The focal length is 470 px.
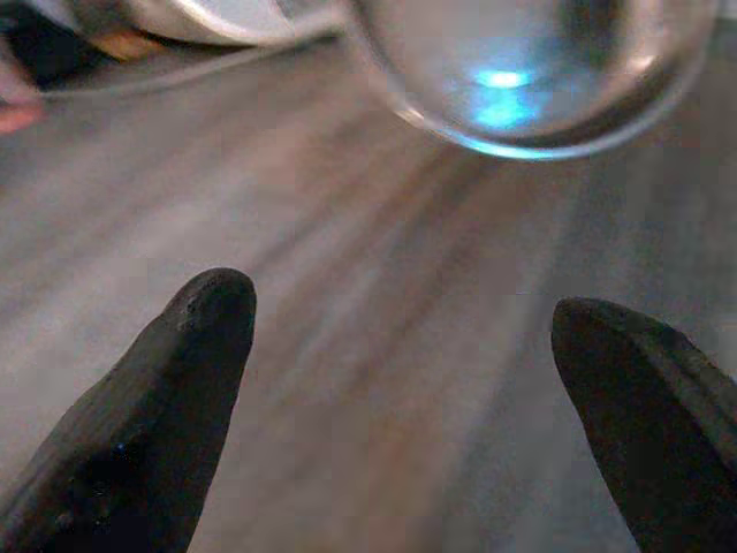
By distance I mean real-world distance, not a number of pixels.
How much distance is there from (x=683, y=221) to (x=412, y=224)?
12.1 cm

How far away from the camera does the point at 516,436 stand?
14.7 centimetres

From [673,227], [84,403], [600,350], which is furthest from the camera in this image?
[673,227]

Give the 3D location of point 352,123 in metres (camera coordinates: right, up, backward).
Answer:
(-0.013, 0.100, -0.306)

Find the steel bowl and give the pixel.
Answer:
[518,69]

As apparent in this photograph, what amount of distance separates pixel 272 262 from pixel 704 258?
186mm

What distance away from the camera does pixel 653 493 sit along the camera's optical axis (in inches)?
2.73

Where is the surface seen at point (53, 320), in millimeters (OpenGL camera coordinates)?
(-146, -20, -211)

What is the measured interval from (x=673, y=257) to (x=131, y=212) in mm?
274

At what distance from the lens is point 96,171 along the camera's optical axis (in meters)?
0.304

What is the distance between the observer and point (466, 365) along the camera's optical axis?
0.168m

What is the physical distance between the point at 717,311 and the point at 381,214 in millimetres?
145

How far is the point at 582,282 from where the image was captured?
18.9 centimetres

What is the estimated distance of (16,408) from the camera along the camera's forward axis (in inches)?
7.06

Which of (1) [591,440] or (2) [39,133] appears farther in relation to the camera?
(2) [39,133]

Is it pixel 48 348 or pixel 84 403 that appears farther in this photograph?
pixel 48 348

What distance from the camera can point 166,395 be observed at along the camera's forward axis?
6.3 cm

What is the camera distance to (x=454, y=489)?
5.45 inches
